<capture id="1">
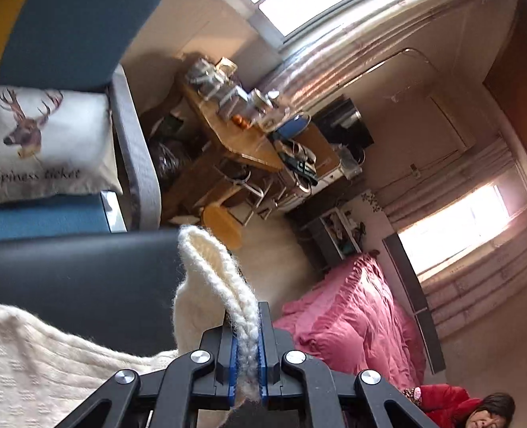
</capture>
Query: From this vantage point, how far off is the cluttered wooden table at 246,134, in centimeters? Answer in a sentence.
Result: The camera is 105.5 cm from the cluttered wooden table at 246,134.
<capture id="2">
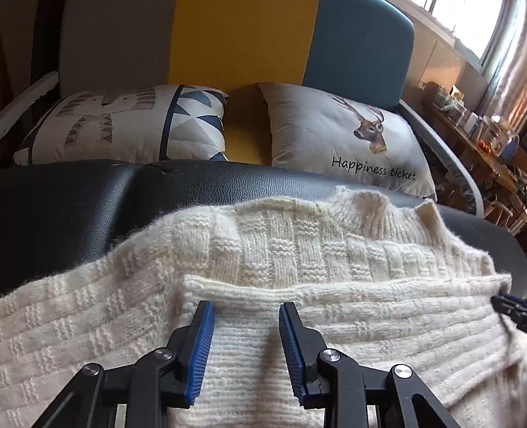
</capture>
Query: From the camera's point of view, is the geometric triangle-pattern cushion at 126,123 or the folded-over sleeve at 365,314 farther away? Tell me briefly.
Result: the geometric triangle-pattern cushion
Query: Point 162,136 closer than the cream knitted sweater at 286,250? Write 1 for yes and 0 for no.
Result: 0
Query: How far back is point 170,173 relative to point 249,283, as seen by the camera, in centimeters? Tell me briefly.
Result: About 7.0 cm further away.
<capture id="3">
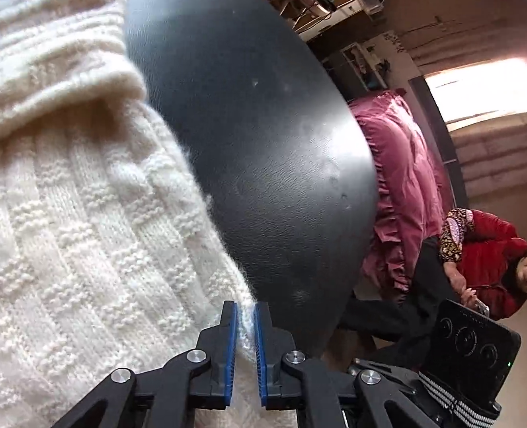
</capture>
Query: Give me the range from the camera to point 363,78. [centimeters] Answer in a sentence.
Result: It's roughly 200.4 cm from the lens.
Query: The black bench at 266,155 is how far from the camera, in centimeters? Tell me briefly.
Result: Maybe 21.7 cm.
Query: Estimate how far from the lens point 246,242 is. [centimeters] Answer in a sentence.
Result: I'd say 17.5 cm.
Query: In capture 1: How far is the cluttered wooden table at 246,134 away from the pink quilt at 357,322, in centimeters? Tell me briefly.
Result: Approximately 97.0 cm.
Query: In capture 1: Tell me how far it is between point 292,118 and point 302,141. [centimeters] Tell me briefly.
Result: Straight line: 34.7 cm.
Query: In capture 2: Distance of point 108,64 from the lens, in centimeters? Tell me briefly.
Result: Around 49.9 cm.
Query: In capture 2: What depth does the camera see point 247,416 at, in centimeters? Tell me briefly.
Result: Roughly 9.7 cm.
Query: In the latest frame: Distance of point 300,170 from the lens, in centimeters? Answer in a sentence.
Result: That's 25.0 cm.
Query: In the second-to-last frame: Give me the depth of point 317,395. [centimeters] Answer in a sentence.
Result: That's 6.1 cm.
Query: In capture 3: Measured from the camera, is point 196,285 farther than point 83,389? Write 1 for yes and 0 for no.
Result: 1
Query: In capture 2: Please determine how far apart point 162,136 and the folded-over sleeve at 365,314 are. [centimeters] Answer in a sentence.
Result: My estimate is 43.0 cm.
